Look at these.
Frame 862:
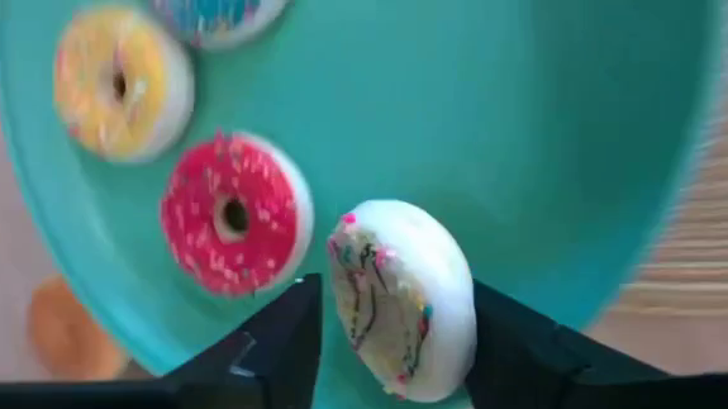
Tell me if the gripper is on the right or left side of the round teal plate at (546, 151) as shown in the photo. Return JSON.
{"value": "left"}

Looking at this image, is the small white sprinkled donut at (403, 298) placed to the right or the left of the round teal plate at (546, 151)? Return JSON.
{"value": "left"}

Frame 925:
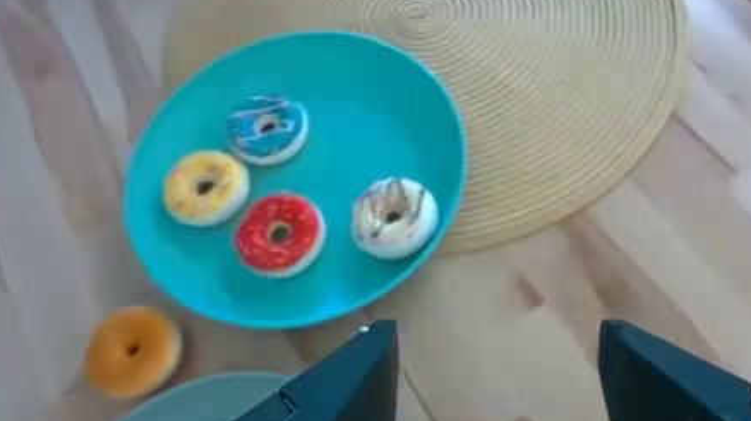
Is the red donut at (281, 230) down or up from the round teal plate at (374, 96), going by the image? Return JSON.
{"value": "down"}

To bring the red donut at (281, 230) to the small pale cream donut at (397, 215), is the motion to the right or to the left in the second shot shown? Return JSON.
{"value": "right"}

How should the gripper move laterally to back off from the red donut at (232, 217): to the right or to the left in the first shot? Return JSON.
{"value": "right"}

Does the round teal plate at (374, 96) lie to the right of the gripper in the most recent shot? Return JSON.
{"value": false}

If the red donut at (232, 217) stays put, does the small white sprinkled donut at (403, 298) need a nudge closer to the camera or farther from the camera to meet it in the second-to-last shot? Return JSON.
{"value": "farther"}

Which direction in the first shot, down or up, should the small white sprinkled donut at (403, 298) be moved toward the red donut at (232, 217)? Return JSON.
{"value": "up"}

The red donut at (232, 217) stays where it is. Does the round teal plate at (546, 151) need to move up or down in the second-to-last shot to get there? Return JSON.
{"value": "down"}

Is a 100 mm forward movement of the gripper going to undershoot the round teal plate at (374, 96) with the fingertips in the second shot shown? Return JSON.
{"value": true}

